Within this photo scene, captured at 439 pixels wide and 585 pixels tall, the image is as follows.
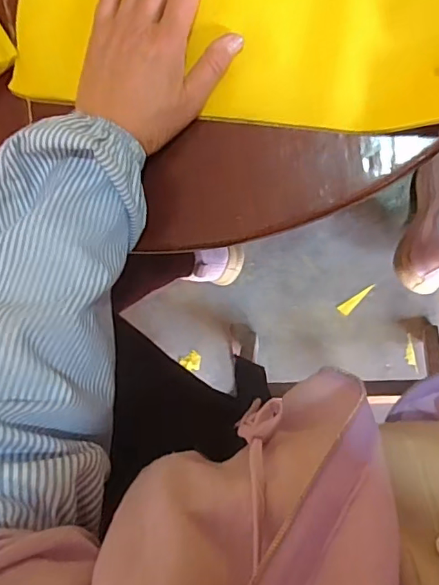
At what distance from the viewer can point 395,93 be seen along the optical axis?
357mm

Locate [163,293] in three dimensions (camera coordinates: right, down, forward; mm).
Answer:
(-101, -1, 920)

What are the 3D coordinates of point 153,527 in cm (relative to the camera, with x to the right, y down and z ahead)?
(-2.7, 9.7, 21.8)

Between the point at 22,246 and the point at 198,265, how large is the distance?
0.454 metres

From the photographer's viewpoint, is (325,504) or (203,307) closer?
(325,504)

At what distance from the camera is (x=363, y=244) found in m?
0.879

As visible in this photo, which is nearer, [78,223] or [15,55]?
[78,223]

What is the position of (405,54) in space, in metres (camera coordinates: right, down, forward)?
(0.133, -0.171, 0.355)

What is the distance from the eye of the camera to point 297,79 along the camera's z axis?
0.373 metres

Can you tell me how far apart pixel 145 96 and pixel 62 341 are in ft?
0.581

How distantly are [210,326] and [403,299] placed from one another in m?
0.339

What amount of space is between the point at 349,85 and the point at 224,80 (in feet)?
0.306

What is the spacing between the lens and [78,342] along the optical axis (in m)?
0.310

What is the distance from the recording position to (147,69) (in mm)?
352

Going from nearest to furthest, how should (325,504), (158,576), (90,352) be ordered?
(158,576) < (325,504) < (90,352)

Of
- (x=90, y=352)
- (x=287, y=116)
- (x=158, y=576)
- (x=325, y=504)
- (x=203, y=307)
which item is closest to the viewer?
(x=158, y=576)

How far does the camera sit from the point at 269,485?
231 millimetres

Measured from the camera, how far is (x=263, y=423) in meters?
0.267

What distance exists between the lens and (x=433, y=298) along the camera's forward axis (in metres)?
0.861

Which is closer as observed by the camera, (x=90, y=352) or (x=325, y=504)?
(x=325, y=504)

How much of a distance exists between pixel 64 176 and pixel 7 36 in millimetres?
168

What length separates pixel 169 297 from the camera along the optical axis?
924 millimetres

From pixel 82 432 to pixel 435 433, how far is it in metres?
0.197
